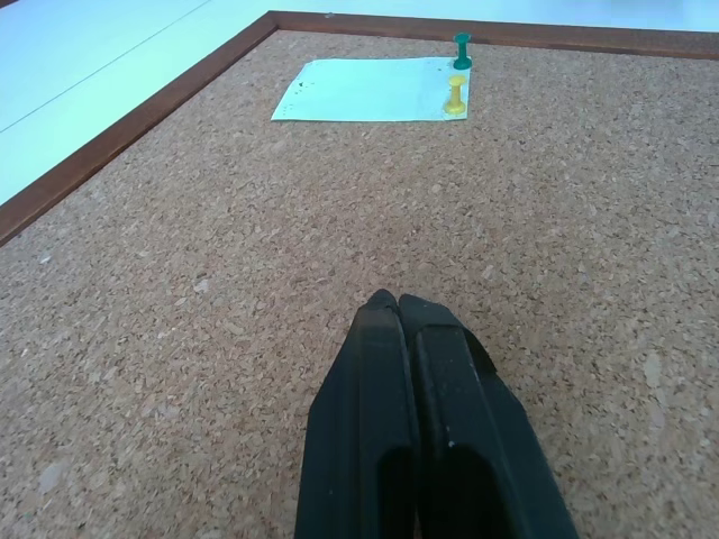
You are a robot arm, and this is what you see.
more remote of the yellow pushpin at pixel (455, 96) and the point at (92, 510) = yellow pushpin at pixel (455, 96)
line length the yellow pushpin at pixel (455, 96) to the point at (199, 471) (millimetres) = 150
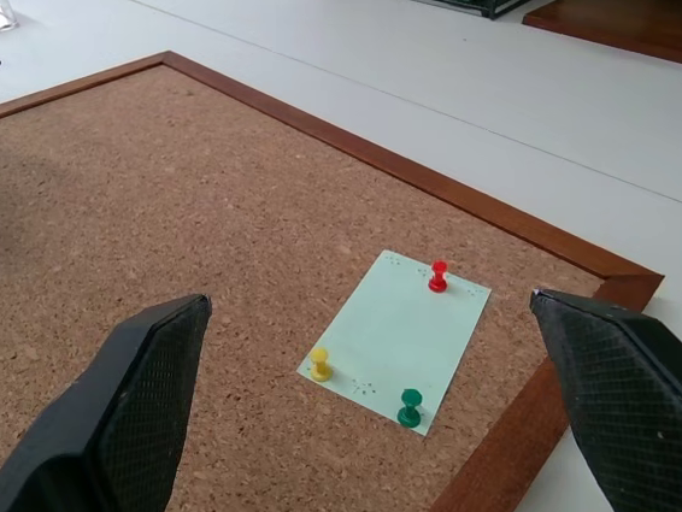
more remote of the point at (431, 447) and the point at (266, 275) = point at (266, 275)
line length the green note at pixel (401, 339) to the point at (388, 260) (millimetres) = 43
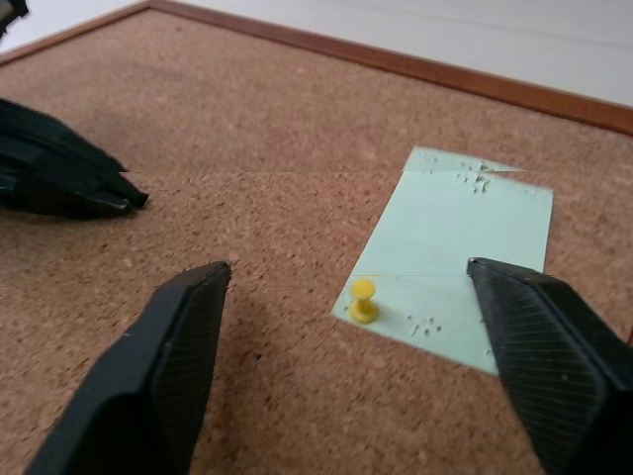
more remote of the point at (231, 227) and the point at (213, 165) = point at (213, 165)
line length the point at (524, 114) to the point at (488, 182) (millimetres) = 50
